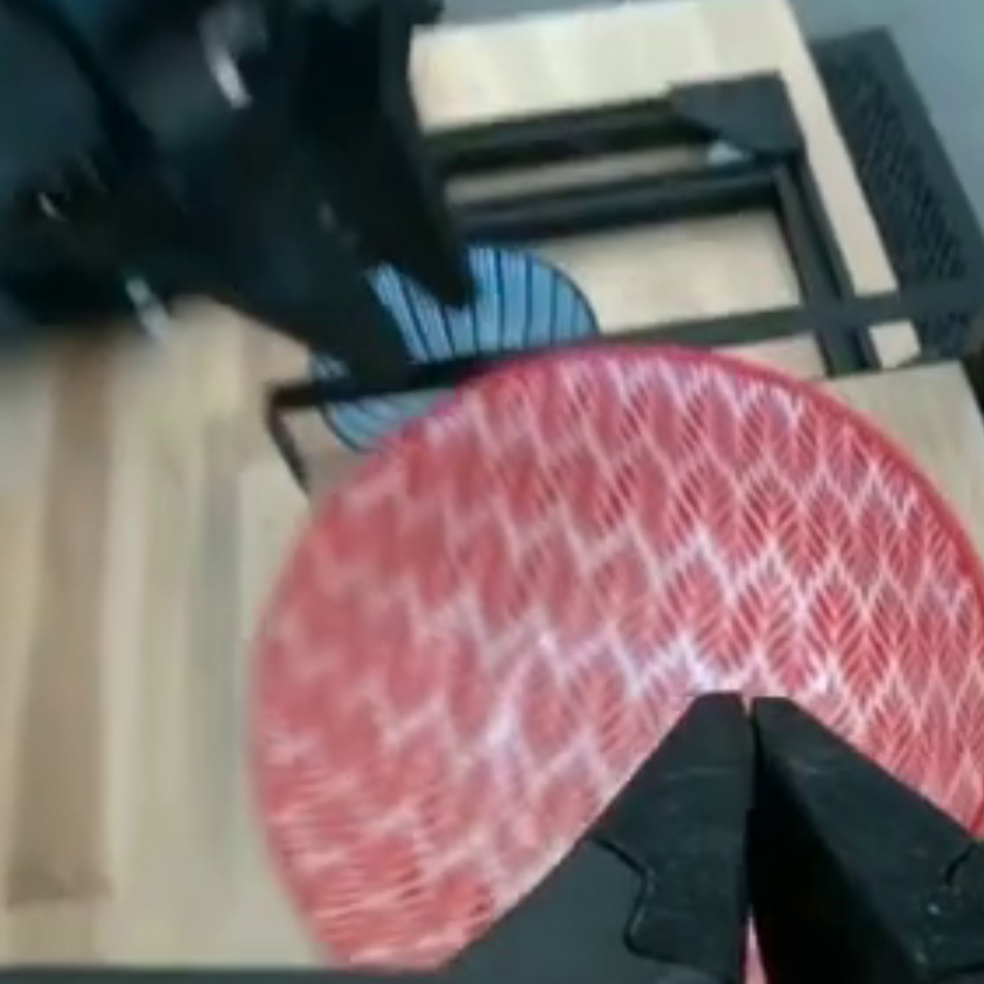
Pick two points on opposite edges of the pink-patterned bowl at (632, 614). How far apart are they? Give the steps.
True size: about 11.9 cm
Edge pixels: (255, 713), (971, 545)
Apparent size = sqrt((971 - 255)^2 + (713 - 545)^2) = 735 px
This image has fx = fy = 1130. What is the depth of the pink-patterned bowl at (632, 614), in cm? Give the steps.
Depth = focal length * true size / apparent size = 1130 * 11.9 / 735 = 18.3 cm
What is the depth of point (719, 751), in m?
0.090
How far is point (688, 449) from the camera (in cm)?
20.0
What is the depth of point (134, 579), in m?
0.483
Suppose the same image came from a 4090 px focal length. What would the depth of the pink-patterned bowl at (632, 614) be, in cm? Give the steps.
Depth = focal length * true size / apparent size = 4090 * 11.9 / 735 = 66.2 cm
